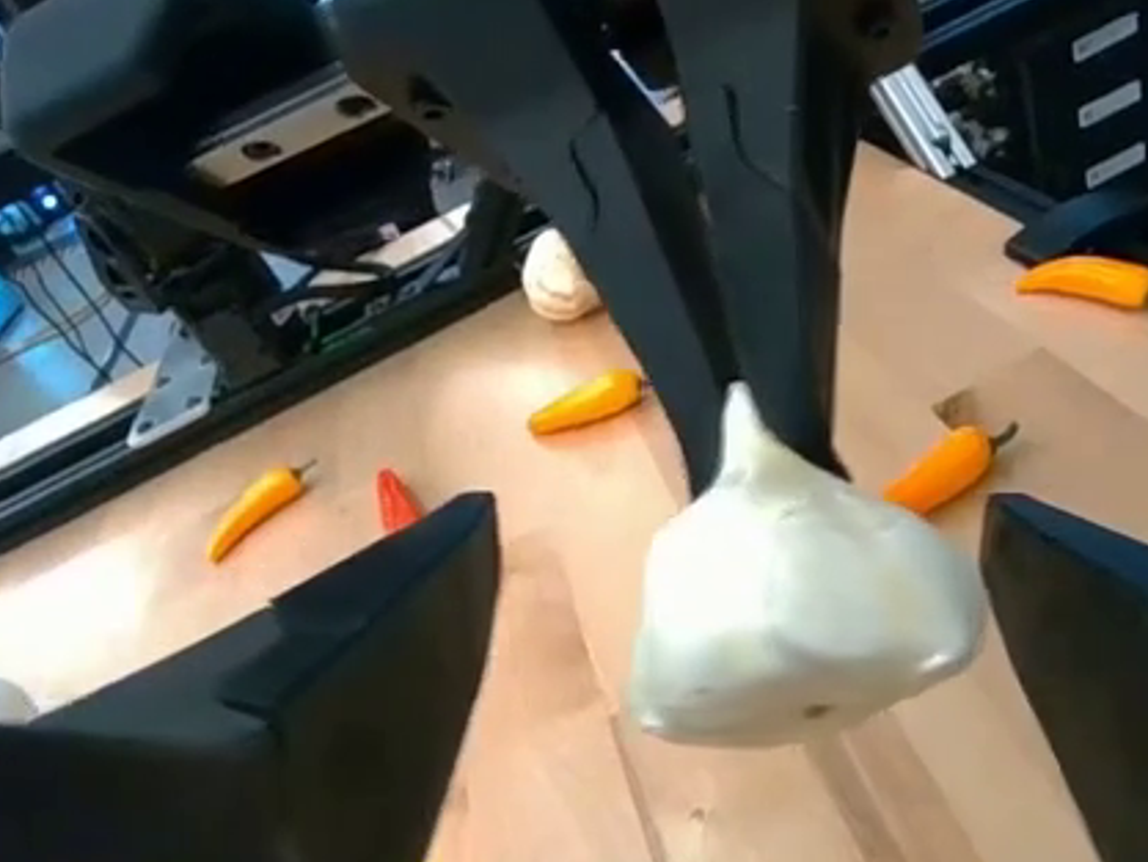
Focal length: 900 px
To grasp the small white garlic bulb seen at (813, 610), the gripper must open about 2.8 cm.
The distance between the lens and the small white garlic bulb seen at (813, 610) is 8.2 cm.
